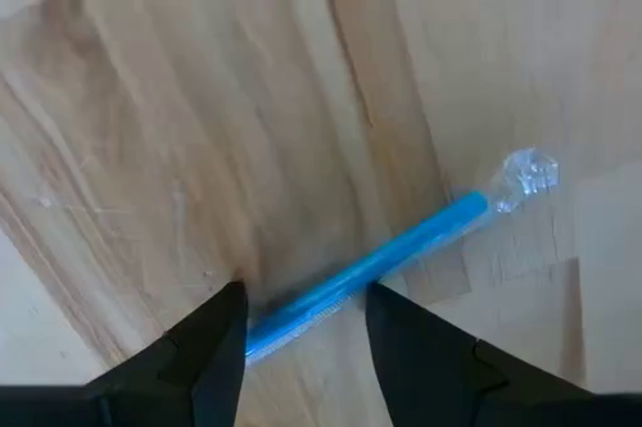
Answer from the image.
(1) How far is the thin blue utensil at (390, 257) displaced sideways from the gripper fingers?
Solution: 0.7 in right
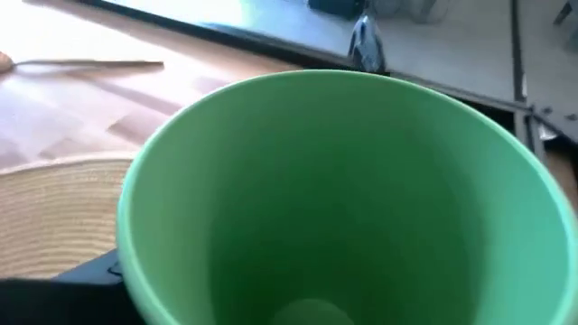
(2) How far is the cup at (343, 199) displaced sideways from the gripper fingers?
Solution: 0.3 in right
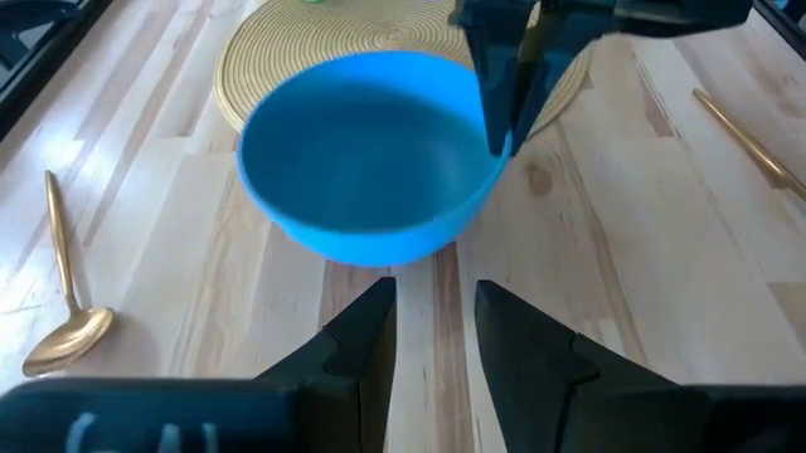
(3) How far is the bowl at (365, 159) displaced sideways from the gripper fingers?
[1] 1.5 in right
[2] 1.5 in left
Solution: 2
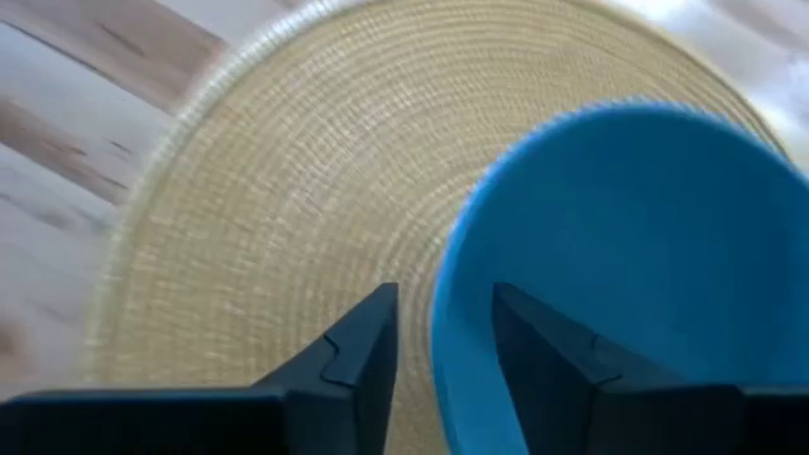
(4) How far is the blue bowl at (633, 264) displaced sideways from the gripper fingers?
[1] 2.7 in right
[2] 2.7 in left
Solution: 1
